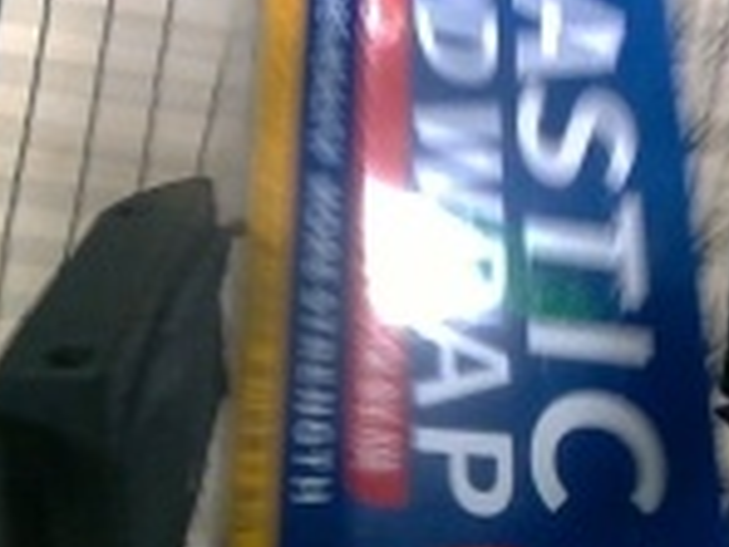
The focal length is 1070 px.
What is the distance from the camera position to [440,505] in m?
0.079

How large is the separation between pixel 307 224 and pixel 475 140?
1.6 cm

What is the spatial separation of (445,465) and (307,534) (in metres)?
0.011

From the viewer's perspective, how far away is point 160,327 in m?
0.078

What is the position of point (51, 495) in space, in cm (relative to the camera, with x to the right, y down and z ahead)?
(-2.0, 1.4, 7.0)

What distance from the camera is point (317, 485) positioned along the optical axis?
7.9 centimetres

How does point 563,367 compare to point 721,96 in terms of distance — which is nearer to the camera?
point 563,367

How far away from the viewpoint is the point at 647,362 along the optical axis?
0.087 meters

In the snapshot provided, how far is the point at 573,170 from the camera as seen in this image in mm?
91

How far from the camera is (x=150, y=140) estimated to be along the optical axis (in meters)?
0.271

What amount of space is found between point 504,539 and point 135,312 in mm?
31

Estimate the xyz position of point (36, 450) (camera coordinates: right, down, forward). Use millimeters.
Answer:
(-21, 11, 70)

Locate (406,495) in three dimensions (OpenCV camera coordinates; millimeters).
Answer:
(3, 16, 79)

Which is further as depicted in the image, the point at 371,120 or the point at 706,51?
the point at 706,51

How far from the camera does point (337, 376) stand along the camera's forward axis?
0.081m

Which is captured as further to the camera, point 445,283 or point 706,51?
point 706,51

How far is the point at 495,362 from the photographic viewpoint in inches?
3.30

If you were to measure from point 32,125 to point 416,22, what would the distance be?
0.197 meters

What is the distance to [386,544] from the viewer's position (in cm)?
7.8

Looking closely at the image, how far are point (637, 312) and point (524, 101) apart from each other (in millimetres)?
20
